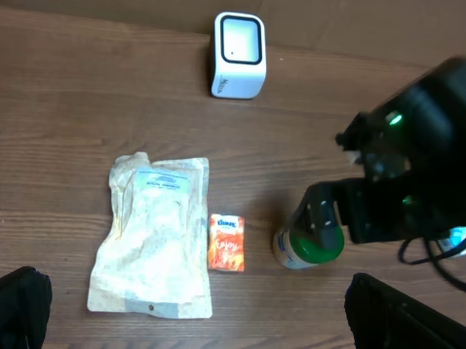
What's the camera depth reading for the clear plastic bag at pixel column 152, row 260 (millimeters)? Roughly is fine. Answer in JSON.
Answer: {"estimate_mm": 409}
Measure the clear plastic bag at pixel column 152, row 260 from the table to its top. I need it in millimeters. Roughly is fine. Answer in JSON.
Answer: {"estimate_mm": 44}
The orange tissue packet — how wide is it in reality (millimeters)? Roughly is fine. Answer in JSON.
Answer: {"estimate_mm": 47}
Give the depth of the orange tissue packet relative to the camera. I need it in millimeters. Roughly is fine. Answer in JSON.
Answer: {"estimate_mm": 431}
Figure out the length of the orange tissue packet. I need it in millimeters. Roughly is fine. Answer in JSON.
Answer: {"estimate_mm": 74}
